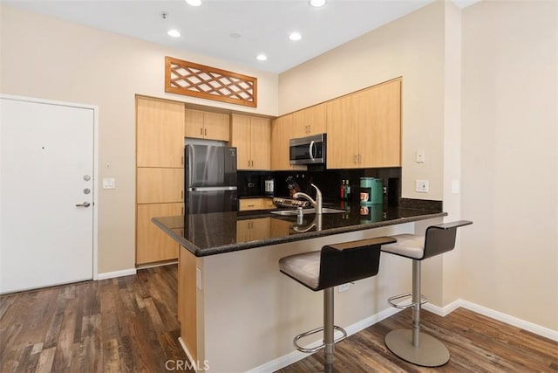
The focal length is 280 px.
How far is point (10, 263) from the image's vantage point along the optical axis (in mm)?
2836

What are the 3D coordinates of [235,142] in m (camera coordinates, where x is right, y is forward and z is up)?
(-0.69, 4.43, 0.69)

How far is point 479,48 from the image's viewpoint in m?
2.53

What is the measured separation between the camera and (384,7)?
2.68 m

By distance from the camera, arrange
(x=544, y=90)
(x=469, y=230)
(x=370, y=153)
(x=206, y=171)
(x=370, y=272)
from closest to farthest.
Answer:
1. (x=370, y=272)
2. (x=544, y=90)
3. (x=469, y=230)
4. (x=370, y=153)
5. (x=206, y=171)

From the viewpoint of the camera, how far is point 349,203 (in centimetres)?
339

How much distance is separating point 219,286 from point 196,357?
1.70 ft

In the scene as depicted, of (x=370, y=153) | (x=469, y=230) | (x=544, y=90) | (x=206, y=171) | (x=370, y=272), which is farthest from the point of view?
(x=206, y=171)

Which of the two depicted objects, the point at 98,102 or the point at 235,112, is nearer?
the point at 98,102

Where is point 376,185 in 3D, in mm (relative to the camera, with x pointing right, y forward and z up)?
(1060, 3029, 10)

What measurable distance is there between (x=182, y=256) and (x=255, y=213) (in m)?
0.65

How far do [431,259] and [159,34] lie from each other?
383 cm

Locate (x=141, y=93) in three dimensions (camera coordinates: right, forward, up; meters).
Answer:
(-1.71, 3.45, 1.15)

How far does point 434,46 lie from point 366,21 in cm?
78

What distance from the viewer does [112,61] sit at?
129 inches

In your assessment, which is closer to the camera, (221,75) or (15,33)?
(15,33)

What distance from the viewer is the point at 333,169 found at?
3662 mm

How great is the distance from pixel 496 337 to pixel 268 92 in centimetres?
404

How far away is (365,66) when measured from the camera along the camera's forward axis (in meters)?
3.16

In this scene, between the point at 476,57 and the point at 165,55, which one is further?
the point at 165,55

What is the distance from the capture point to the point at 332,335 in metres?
1.52

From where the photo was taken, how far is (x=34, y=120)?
2908 mm

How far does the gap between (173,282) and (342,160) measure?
247 centimetres
